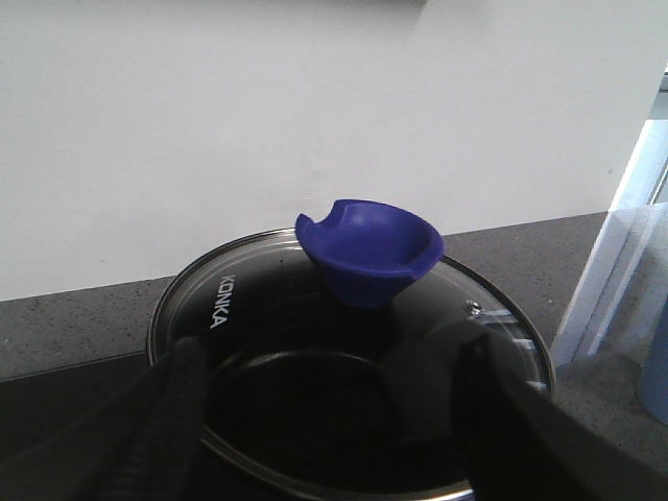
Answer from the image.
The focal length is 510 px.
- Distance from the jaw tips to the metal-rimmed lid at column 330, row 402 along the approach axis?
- 51 mm
